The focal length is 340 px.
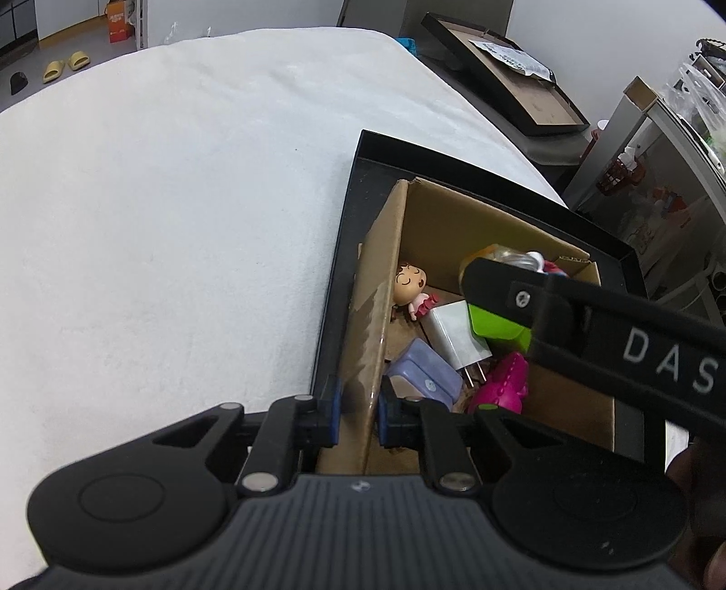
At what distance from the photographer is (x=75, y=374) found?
0.521ft

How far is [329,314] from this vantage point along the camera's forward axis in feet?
0.739

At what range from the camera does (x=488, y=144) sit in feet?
1.275

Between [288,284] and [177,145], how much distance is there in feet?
0.604

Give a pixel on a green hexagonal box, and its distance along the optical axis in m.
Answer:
(497, 329), 0.201 m

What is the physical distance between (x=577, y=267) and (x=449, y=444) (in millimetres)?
176

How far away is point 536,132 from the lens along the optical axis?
0.482 meters

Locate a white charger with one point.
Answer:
[456, 334]

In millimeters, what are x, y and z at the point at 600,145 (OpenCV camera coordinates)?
(380, -247, 386)

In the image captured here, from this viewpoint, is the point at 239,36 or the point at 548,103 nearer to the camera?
the point at 239,36

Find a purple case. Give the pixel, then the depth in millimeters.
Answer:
[424,372], 176 millimeters

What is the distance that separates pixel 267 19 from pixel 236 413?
152.8 centimetres

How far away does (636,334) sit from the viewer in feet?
0.158

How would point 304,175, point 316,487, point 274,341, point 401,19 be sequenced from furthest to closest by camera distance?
point 401,19
point 304,175
point 274,341
point 316,487

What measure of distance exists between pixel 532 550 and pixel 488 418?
49 mm

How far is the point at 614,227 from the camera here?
66.1cm

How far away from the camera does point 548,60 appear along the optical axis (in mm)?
621

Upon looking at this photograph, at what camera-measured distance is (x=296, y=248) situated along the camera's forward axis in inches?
9.65

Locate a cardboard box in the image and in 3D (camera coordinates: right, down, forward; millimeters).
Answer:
[458, 218], at (60, -50, 189)

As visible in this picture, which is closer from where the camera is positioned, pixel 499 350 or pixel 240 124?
pixel 499 350

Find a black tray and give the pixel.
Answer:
(359, 150)

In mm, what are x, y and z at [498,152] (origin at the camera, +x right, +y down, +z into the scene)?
(185, -198, 386)

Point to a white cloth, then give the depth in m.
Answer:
[182, 204], 0.235 m
